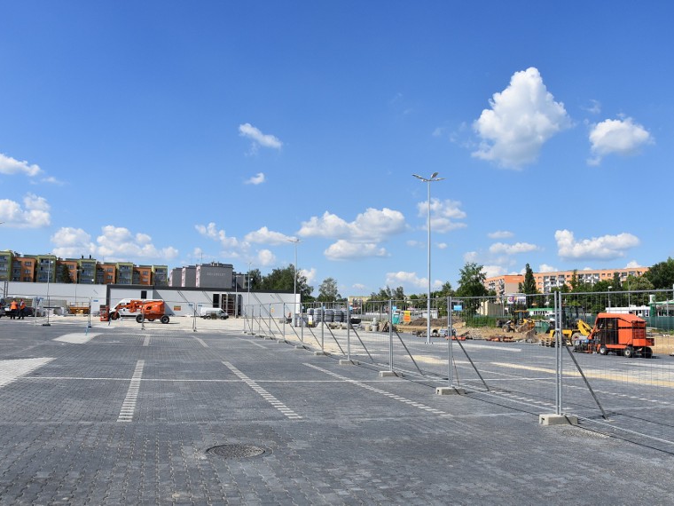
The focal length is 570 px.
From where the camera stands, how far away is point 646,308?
981 centimetres

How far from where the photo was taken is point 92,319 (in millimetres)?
62217

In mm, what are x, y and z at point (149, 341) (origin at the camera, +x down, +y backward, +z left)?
(4509, -29173, 9571)

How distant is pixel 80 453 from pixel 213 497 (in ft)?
8.19

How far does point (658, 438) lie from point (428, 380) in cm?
703

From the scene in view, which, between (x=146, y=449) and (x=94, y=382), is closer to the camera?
(x=146, y=449)

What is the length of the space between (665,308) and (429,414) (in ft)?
14.2

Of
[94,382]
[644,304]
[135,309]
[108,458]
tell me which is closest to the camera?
[108,458]

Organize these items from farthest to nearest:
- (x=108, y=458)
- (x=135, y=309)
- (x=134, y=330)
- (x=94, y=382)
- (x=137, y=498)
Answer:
1. (x=135, y=309)
2. (x=134, y=330)
3. (x=94, y=382)
4. (x=108, y=458)
5. (x=137, y=498)

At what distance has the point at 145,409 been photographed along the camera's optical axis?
9.98 meters

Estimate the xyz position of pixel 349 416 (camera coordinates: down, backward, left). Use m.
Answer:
(2.78, -9.72, -0.22)

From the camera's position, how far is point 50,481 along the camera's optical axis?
5.72m

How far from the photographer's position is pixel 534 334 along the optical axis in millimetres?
38186

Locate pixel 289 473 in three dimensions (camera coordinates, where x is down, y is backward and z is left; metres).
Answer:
(2.39, -6.20, 0.51)

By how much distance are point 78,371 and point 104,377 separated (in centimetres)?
154

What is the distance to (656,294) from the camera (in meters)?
9.12

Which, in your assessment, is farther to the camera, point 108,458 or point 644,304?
point 644,304

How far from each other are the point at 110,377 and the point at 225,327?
38.8 metres

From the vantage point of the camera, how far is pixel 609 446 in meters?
7.93

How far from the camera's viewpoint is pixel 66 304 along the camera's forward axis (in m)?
78.1

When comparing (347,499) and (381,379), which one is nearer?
(347,499)

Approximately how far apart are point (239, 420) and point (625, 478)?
5.53 m

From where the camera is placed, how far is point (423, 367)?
18.9 m
